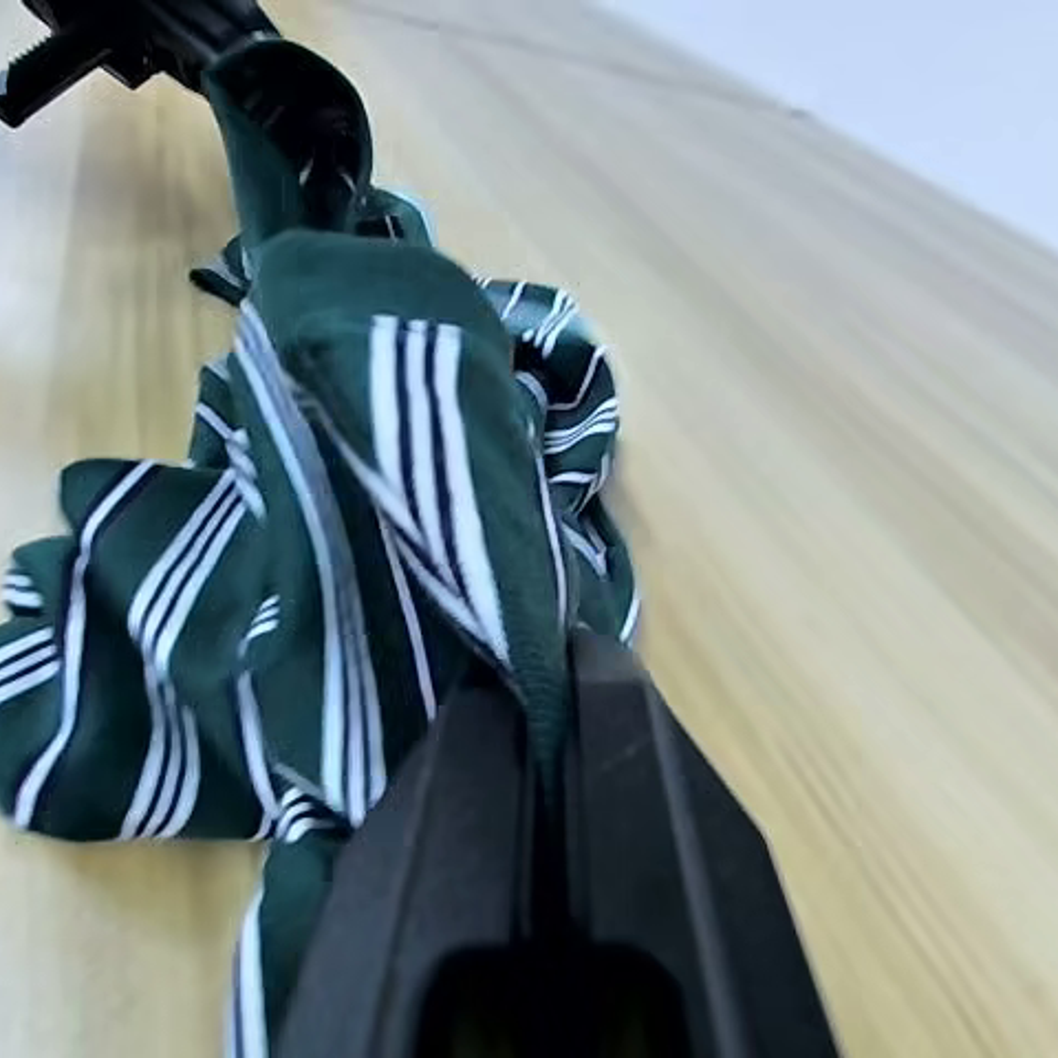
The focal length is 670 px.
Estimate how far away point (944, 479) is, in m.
0.296
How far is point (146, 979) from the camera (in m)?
0.113
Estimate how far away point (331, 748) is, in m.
0.105
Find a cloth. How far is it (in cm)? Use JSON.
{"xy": [426, 538], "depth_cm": 8.0}
